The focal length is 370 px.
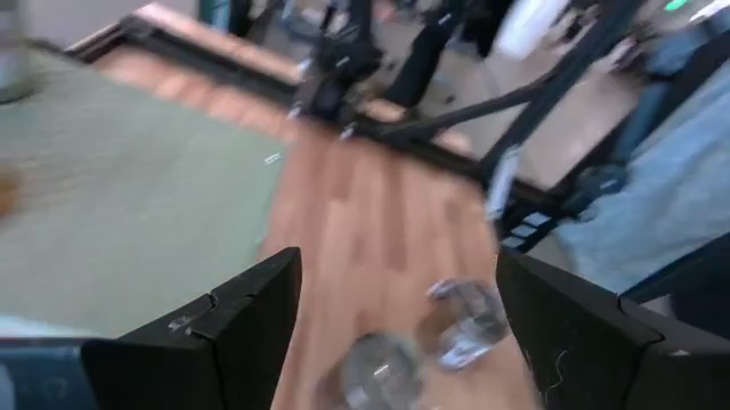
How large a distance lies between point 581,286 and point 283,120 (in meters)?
0.652

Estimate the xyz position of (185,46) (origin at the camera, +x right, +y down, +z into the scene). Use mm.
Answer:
(-336, -300, 677)

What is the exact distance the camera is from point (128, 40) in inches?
24.86

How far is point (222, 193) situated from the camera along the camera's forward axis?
0.303m

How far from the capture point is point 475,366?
48.1cm

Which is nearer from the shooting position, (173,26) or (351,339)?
(351,339)

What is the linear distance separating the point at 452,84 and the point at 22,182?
12.293 ft

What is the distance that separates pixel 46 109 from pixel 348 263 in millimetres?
353

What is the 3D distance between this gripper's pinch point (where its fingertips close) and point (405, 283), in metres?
0.432

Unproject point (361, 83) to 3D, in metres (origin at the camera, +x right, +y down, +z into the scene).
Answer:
(-0.012, -0.249, 0.739)

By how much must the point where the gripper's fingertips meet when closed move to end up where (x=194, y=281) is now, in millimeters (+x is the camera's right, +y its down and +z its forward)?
(-124, 30, 132)

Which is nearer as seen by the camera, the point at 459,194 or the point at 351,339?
the point at 351,339

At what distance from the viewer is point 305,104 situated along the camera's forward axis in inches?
27.67

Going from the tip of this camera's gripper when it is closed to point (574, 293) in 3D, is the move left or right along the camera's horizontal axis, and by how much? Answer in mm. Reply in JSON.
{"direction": "right", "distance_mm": 33}

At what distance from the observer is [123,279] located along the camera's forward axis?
0.734 feet

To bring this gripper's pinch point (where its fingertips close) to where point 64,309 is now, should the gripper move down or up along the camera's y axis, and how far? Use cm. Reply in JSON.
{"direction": "down", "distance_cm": 3.7}

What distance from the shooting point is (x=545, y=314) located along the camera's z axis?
3.26 inches

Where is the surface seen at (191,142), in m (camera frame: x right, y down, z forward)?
(-0.156, -0.058, 0.325)

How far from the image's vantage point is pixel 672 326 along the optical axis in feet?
0.207

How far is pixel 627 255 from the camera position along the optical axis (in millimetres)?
2113

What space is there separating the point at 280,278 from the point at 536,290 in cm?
6.0

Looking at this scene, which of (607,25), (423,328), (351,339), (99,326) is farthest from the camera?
(607,25)

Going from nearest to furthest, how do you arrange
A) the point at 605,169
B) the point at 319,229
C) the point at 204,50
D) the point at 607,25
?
the point at 319,229 < the point at 607,25 < the point at 204,50 < the point at 605,169

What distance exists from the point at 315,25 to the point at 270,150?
8.302 ft

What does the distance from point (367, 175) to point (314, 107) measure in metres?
0.178

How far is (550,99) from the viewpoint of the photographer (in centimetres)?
67.3

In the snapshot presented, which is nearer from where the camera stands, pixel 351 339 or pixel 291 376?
pixel 291 376
